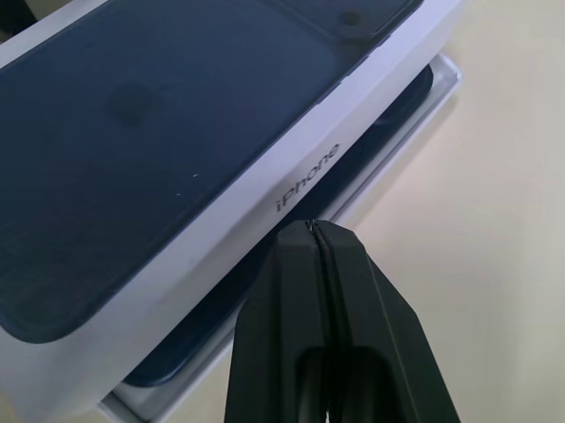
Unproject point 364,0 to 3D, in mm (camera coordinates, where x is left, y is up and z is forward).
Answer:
(-26, 67, 118)

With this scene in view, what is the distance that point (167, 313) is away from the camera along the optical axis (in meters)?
0.085

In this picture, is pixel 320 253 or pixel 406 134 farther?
pixel 406 134

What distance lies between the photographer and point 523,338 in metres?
0.141

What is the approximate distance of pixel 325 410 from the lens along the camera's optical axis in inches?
2.45

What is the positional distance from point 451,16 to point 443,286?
0.095 meters

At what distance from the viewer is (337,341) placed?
0.060 metres

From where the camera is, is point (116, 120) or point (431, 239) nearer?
point (116, 120)

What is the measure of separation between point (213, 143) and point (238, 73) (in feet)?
0.074

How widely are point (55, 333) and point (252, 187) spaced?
0.052m

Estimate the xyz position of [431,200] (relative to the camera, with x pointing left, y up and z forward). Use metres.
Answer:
(-0.058, 0.004, 0.147)

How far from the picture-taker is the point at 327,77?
0.104m

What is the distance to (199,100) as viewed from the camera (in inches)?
3.84

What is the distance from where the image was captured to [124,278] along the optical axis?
0.079m

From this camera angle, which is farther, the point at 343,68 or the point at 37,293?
the point at 343,68

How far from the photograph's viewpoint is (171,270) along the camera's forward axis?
0.268 ft

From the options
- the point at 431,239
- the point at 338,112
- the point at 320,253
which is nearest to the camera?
the point at 320,253

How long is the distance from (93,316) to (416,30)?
0.396 ft

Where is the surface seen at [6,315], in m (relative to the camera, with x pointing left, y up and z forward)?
(0.057, -0.021, 0.075)

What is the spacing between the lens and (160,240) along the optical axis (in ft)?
0.273

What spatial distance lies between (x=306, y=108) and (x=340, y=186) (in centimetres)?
3.9

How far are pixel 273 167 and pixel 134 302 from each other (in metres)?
0.044

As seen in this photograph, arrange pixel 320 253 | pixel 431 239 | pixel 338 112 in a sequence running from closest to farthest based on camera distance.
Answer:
pixel 320 253
pixel 338 112
pixel 431 239
